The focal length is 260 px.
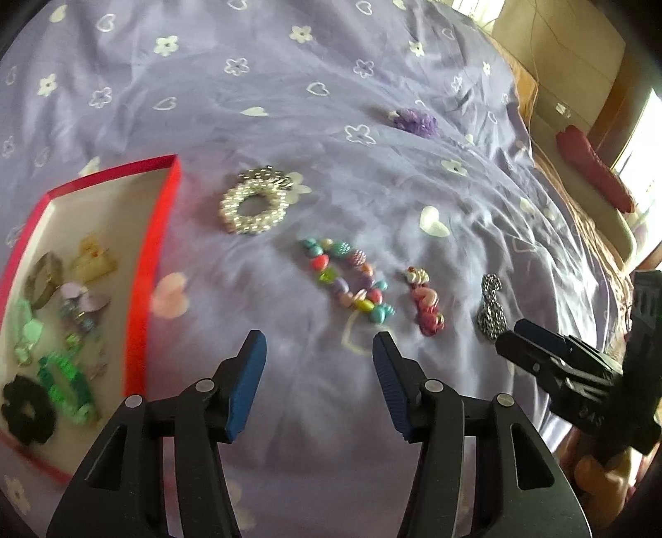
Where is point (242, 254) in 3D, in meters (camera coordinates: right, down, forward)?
(-0.058, -0.014, 0.187)

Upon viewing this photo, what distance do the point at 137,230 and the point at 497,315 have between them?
328 mm

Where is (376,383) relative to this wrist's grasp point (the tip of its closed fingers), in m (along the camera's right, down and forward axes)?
(0.035, 0.033, 0.013)

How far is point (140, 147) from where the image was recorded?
0.236 meters

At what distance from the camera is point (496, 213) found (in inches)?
10.83

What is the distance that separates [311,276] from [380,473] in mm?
139

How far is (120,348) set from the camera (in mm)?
131

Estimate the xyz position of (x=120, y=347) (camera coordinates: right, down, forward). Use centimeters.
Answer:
(-13.6, 5.1, 13.1)

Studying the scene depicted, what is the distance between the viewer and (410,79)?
0.406 m

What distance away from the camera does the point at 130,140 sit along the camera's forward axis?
23.9cm

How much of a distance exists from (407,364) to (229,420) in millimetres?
66

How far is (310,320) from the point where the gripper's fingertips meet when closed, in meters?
0.037

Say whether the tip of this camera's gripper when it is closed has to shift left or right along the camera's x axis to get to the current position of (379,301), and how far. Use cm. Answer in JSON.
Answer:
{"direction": "right", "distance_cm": 4.3}

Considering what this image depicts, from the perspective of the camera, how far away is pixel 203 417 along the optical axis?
0.061 metres

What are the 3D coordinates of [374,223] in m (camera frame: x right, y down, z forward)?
(0.049, -0.044, 0.221)

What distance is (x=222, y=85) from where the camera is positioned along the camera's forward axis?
11.90 inches

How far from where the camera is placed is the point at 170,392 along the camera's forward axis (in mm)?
123

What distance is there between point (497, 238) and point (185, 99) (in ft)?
1.497

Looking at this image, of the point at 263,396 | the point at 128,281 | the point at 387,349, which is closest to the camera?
the point at 387,349

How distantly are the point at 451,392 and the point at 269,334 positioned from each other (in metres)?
0.115

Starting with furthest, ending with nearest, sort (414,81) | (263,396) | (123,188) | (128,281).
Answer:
(414,81) → (123,188) → (128,281) → (263,396)

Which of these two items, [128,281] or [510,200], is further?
[510,200]

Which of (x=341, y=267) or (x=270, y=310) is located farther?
(x=341, y=267)

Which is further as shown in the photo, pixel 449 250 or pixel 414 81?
pixel 414 81

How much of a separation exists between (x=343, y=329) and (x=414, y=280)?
0.243 feet

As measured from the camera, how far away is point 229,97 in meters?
0.294

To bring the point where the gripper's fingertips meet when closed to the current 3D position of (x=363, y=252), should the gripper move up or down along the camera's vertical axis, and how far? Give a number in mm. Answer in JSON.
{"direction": "up", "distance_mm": 51}
